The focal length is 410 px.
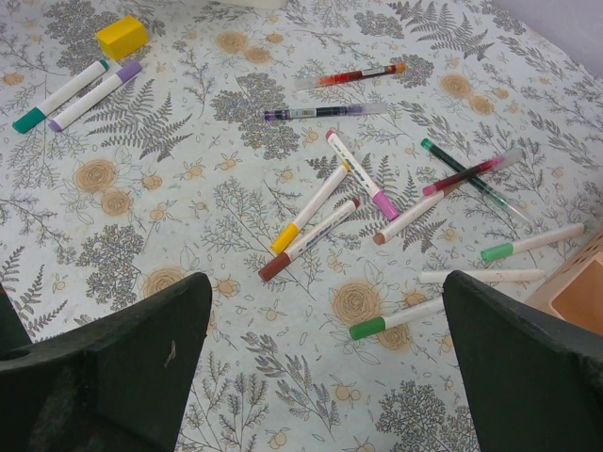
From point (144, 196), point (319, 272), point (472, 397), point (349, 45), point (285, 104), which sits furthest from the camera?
point (349, 45)

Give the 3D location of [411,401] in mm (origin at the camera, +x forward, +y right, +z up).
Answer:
(331, 92, -146)

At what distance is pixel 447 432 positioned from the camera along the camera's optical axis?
320 mm

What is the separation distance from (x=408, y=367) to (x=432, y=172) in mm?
210

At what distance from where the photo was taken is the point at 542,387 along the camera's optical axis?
77mm

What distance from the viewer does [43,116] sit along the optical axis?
454 mm

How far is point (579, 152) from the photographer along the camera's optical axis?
458mm

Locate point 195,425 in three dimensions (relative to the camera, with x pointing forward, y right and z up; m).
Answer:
(0.322, -0.082, -0.156)

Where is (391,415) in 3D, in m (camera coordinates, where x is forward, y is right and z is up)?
(0.326, 0.074, -0.155)

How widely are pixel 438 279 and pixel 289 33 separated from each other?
1.214ft

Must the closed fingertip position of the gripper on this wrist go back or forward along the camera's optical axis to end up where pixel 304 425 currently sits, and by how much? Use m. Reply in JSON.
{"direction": "forward", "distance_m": 0.173}

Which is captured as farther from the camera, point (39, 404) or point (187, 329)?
point (187, 329)

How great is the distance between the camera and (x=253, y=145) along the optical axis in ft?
1.471

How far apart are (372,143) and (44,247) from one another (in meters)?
0.341

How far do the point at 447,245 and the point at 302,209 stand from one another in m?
0.148

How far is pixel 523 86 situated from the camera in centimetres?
50.6

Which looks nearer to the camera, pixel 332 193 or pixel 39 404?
pixel 39 404

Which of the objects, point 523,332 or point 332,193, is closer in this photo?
point 523,332

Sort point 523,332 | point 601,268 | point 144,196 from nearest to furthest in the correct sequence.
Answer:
point 523,332, point 601,268, point 144,196

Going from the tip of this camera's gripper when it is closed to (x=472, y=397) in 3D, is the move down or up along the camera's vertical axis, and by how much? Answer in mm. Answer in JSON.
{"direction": "down", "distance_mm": 31}

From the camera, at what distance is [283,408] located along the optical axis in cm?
32.8

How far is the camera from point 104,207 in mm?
409

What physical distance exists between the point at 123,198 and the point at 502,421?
397 millimetres

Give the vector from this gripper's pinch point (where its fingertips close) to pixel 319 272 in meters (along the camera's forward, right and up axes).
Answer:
(0.234, 0.008, -0.024)

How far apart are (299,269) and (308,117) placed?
7.28 inches

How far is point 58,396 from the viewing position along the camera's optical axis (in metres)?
0.069

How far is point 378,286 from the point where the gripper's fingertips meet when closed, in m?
0.239
